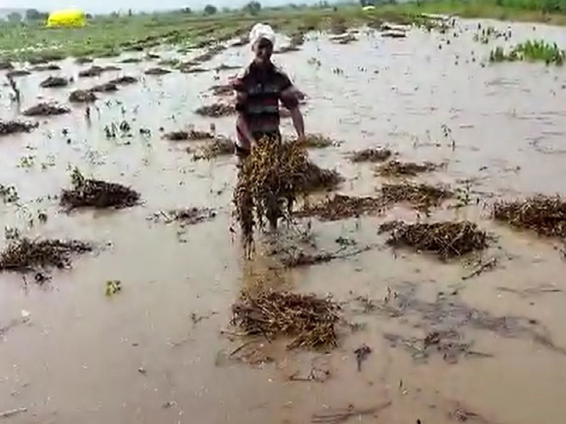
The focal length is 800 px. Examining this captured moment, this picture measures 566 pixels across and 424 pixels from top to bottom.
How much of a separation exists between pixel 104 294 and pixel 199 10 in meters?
55.0

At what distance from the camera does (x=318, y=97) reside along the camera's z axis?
51.0ft

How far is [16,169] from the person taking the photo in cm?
1072

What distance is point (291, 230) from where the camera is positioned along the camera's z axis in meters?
7.42

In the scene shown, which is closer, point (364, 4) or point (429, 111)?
point (429, 111)

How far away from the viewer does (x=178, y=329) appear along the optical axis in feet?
18.5

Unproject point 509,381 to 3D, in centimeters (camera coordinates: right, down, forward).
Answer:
(133, 100, 473)

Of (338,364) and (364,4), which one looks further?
(364,4)

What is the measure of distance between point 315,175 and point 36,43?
2496 centimetres

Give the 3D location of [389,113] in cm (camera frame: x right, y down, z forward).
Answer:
(178, -163, 1334)

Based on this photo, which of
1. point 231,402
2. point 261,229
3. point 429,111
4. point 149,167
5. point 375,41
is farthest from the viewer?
point 375,41

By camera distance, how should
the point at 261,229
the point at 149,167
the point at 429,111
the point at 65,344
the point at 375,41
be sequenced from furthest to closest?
1. the point at 375,41
2. the point at 429,111
3. the point at 149,167
4. the point at 261,229
5. the point at 65,344

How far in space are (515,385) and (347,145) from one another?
672 centimetres

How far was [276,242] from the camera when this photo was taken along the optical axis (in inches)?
282

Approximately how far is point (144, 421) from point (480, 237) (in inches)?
140

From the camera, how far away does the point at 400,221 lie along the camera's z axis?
7594 mm

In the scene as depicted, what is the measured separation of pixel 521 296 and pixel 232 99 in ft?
34.5

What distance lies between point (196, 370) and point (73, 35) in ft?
103

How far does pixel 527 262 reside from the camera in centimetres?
649

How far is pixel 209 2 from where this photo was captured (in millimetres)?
69875

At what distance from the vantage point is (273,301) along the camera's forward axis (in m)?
5.80

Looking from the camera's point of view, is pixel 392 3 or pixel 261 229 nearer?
pixel 261 229

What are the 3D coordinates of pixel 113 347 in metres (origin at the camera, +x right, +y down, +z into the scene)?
(-1.15, 0.92, 5.43)
